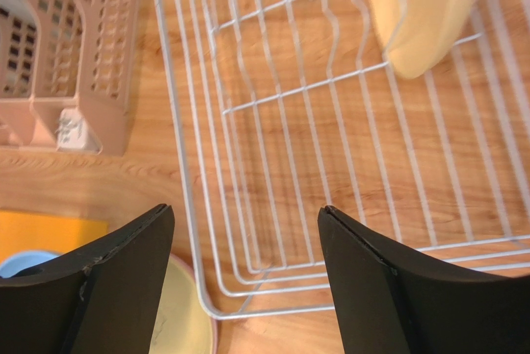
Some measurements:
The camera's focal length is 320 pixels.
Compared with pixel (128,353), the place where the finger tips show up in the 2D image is higher.
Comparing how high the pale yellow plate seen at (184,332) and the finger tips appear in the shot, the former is lower.
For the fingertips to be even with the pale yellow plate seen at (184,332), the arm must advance 1.9 cm.
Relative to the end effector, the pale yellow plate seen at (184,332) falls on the left.
